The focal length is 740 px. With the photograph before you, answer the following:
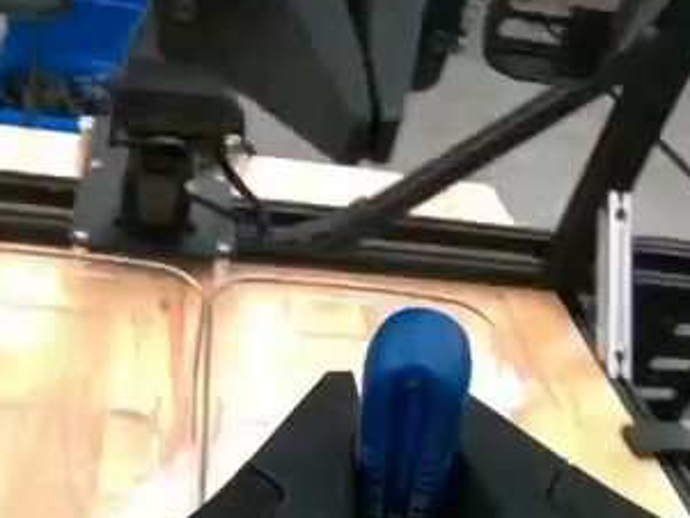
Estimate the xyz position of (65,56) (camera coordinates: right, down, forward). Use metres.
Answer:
(-0.868, -0.627, 2.280)

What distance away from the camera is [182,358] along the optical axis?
19.69 inches

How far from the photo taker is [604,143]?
1.998 feet

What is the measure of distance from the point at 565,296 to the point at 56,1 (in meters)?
0.571

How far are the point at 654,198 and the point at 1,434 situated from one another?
2956 millimetres

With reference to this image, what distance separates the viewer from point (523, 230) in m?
0.718

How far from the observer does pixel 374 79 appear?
131mm

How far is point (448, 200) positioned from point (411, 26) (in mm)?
644

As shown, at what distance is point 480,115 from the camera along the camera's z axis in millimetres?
3294

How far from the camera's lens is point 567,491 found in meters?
0.070

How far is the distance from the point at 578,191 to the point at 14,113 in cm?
190.6

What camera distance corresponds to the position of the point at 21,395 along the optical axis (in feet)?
1.456

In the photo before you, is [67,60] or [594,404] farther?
[67,60]

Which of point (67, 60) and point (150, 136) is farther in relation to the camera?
point (67, 60)

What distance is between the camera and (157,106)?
1.688 feet

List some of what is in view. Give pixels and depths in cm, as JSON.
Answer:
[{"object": "blue razor", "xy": [409, 441], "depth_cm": 7.4}]

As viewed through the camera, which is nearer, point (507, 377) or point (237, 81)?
point (237, 81)

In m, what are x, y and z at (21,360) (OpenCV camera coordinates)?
(-0.207, 0.065, 0.465)
